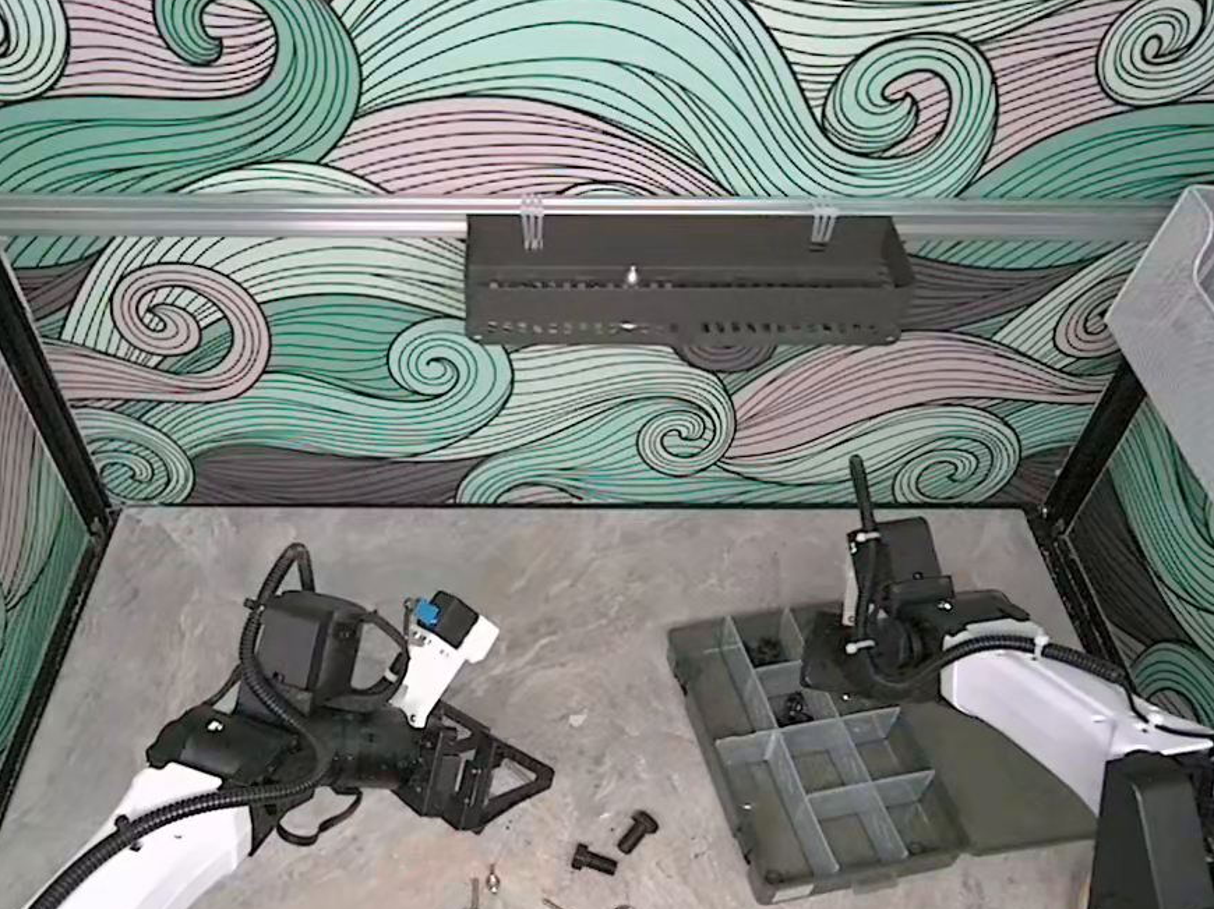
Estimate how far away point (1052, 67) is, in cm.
88.6
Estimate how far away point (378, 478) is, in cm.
123.6
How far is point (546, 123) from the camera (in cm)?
90.3
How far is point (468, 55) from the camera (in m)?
0.877
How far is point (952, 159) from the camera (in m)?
0.948
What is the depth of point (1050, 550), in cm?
124.4
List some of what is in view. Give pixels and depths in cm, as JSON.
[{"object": "silver long screw", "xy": [476, 884], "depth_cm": 93.2}]
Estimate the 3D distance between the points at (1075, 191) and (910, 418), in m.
0.299
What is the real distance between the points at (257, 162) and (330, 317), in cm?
17.3
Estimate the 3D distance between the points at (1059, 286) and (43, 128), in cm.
100.3
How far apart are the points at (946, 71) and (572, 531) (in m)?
0.599
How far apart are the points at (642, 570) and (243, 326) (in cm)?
51.8
